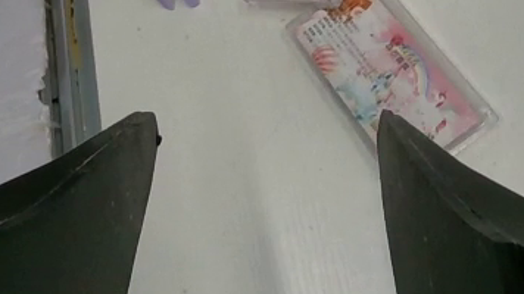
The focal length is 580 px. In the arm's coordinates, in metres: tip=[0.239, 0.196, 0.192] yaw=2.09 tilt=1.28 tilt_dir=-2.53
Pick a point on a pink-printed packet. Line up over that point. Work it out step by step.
Pink-printed packet: at (370, 52)
Going straight down, the gripper lands at: (368, 215)
Error right in the image ~ 0.007 m
Error up in the image ~ 0.086 m
Image right, in the arm's axes = (cos(yaw), sin(yaw)) = (cos(2.09), sin(2.09)) = (-0.496, 0.868)
Image up, in the arm's axes = (-sin(yaw), cos(yaw)) = (-0.868, -0.496)
Move = error right * image right + error up * image up = 0.007 * (-0.496, 0.868) + 0.086 * (-0.868, -0.496) = (-0.078, -0.037) m
Target = tip + move = (0.239, 0.196) + (-0.078, -0.037) = (0.161, 0.159) m
Distance to move = sqrt((-0.078)**2 + (-0.037)**2) = 0.086 m
Lined up to begin with (within 0.02 m)? 0.086 >= 0.02, so no
